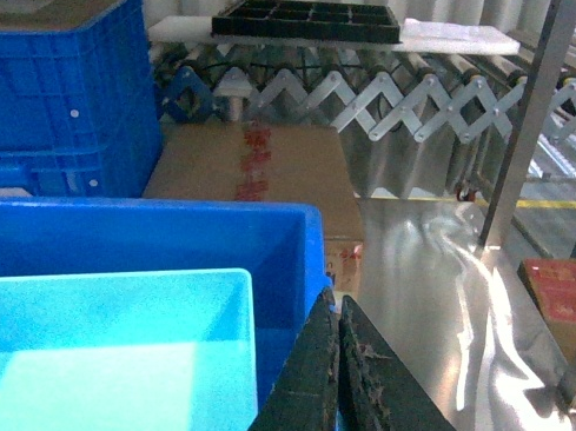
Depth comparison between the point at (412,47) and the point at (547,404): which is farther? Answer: point at (412,47)
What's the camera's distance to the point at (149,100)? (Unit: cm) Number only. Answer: 91.2
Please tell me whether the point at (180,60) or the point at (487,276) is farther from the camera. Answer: point at (180,60)
